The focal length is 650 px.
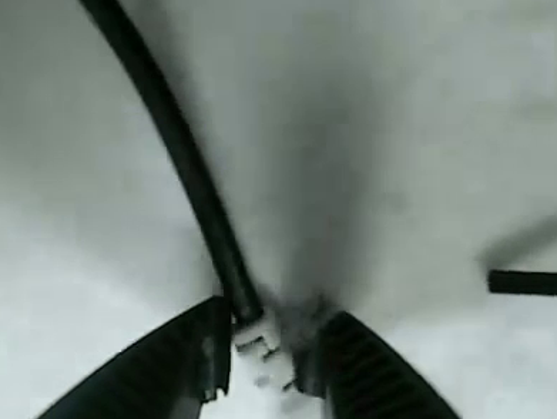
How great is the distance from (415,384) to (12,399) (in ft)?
0.25

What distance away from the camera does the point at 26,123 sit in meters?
0.10

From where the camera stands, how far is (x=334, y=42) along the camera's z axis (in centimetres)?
10.1

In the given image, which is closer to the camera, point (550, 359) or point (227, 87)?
point (227, 87)

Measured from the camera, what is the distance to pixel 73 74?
0.322 feet

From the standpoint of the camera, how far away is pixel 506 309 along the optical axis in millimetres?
126

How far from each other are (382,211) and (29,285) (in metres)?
0.06

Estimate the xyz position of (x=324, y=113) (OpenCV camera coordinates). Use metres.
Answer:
(0.007, -0.015, 0.105)

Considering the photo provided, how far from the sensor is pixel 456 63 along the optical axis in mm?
104

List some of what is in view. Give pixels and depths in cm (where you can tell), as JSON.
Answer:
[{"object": "small white plug", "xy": [261, 351], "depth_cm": 12.6}, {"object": "black cord", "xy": [144, 80]}]

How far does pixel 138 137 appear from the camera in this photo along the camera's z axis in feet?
0.34

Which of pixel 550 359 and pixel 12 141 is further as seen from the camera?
pixel 550 359

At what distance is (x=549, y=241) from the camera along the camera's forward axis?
12.0cm

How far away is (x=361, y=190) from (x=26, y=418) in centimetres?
8.0

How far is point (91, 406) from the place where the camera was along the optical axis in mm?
96

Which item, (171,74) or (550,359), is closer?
(171,74)

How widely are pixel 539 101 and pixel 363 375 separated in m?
0.05

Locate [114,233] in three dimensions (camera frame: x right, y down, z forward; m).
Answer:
(-0.028, 0.004, 0.111)
